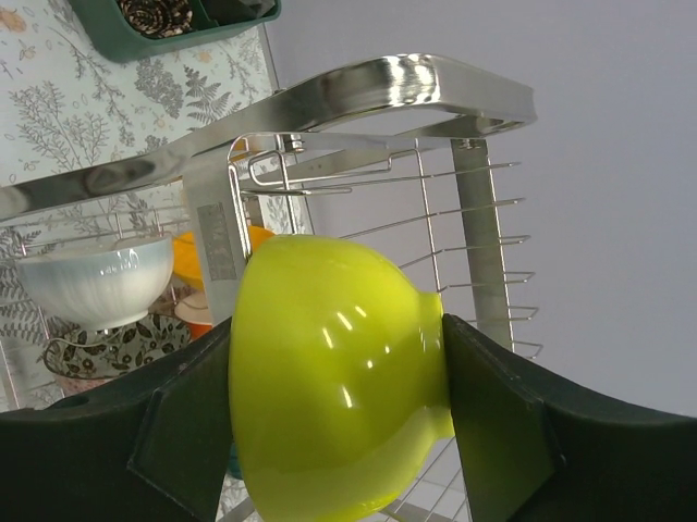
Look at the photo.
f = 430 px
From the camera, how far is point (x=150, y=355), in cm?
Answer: It's roughly 40.8 centimetres from the lens.
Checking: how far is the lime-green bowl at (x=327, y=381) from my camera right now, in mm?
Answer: The depth is 121 millimetres.
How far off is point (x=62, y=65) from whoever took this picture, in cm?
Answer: 43.2 centimetres or so.
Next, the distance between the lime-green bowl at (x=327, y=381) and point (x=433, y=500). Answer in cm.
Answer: About 68.9 centimetres.
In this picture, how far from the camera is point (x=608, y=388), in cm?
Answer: Somewhere near 51.3 centimetres.
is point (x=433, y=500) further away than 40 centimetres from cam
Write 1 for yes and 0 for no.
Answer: 1
